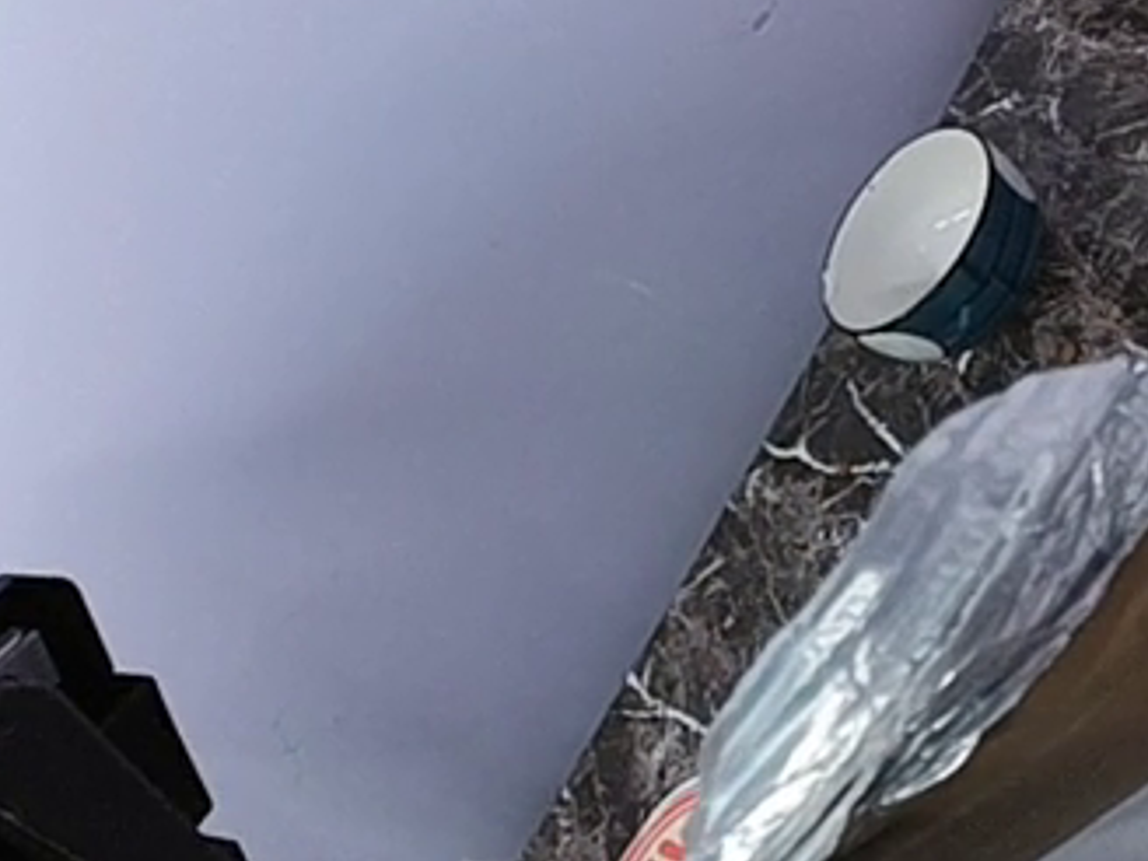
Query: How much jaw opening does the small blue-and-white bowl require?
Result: about 4.3 in
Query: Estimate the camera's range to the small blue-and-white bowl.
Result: about 20.9 in
